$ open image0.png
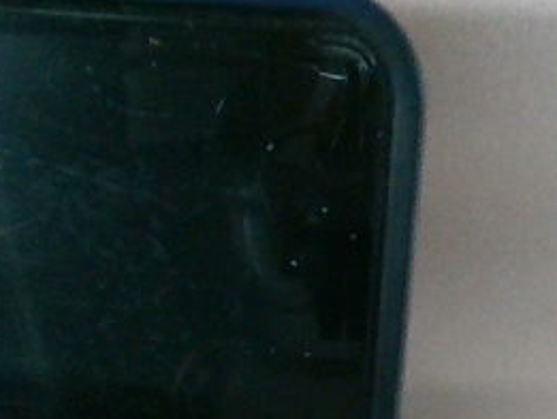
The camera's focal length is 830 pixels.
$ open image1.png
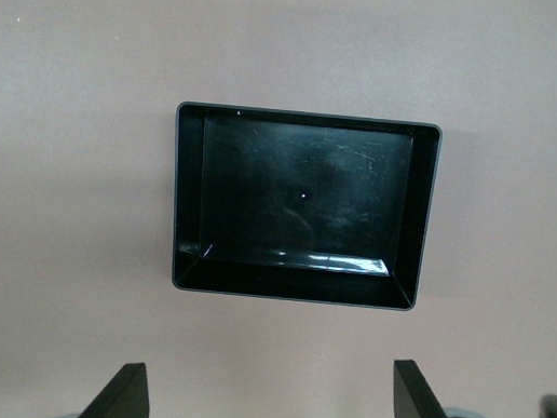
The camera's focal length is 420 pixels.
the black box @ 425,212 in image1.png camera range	52.9 centimeters
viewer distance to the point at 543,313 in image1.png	62.7 centimeters
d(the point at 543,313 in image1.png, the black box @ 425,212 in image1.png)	29.2 centimeters
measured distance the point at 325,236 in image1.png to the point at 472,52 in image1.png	33.3 centimeters
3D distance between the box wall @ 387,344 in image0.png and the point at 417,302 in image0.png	5.6 centimeters
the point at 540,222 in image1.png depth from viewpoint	60.1 centimeters
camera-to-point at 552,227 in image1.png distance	60.1 centimeters
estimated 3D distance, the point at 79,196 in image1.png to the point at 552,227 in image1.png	71.9 centimeters
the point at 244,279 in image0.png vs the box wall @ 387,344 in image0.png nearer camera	the box wall @ 387,344 in image0.png
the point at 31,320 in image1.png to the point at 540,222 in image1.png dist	82.3 centimeters
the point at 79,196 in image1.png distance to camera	65.7 centimeters
